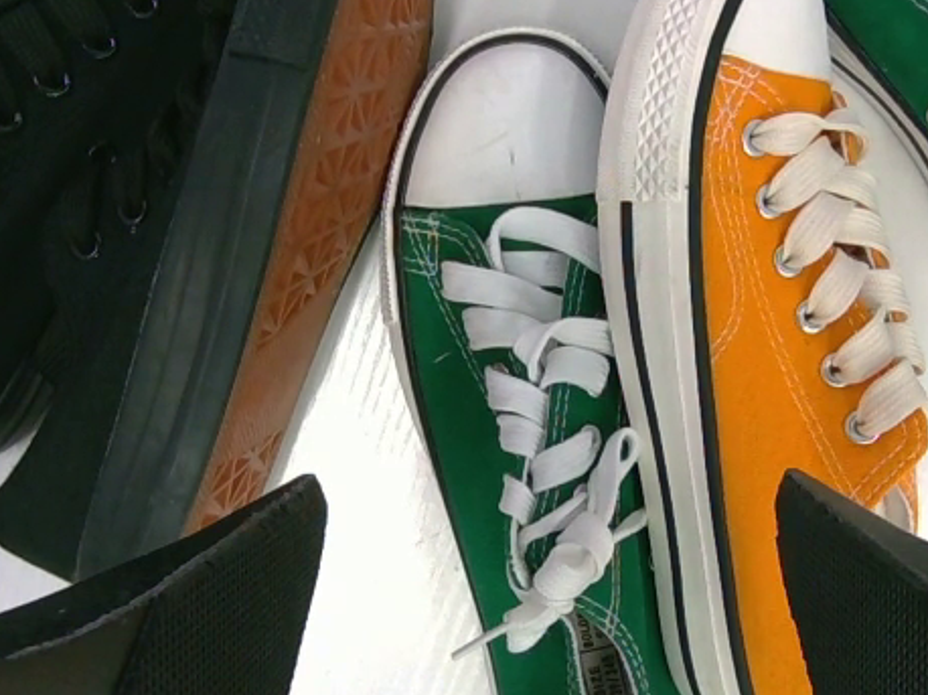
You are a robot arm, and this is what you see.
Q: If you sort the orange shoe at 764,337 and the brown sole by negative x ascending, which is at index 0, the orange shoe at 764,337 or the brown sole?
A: the orange shoe
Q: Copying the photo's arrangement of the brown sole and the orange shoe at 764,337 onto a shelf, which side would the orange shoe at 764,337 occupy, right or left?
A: right
